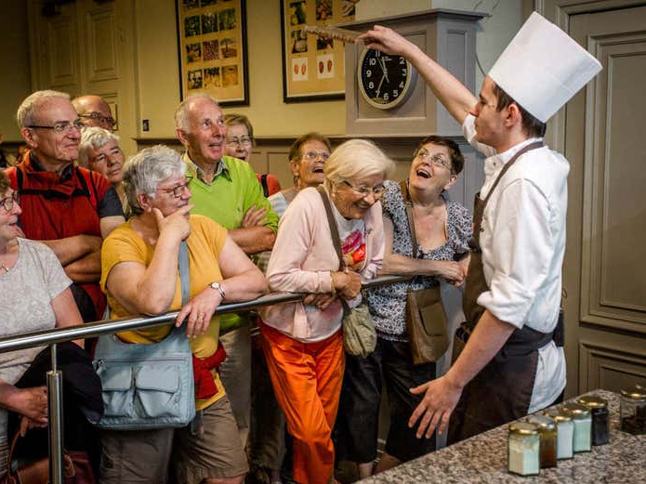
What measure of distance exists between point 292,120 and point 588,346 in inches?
105

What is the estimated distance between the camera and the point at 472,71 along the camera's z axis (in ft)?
11.7

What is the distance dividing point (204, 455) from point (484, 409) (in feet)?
3.06

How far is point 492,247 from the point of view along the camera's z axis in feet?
6.29

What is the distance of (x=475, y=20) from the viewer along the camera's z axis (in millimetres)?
3561

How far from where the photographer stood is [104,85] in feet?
23.8

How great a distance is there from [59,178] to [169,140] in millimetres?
3701

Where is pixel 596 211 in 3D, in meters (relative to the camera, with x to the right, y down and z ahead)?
(1.18, -0.13, 3.47)

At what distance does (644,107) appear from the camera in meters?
3.28

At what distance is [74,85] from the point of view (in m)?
7.70

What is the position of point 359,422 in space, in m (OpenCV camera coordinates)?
(0.14, 0.68, 3.02)

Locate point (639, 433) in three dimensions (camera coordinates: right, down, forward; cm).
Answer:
(69, 42, 175)

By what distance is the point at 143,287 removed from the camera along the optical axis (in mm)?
2248

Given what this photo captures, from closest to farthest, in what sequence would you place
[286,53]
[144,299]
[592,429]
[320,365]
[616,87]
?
1. [592,429]
2. [144,299]
3. [320,365]
4. [616,87]
5. [286,53]

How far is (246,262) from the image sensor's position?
255cm

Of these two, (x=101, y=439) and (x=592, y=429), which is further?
(x=101, y=439)

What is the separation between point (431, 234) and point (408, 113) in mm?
727

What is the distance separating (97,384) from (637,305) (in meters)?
2.27

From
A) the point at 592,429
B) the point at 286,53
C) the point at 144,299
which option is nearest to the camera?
the point at 592,429

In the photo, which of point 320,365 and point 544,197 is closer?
point 544,197

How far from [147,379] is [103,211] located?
826mm

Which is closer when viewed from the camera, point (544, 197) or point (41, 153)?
point (544, 197)

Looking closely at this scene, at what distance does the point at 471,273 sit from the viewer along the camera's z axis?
2.06 meters
